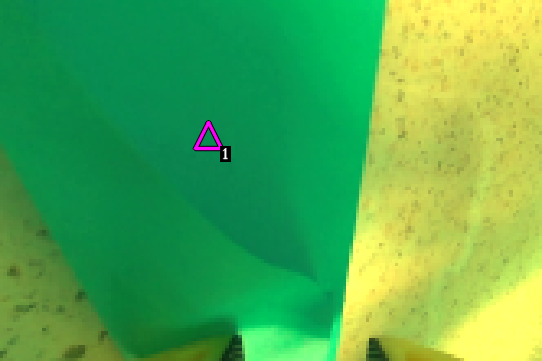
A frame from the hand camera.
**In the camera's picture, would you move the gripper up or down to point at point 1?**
up

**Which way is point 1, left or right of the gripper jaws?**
left

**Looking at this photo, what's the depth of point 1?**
79 millimeters

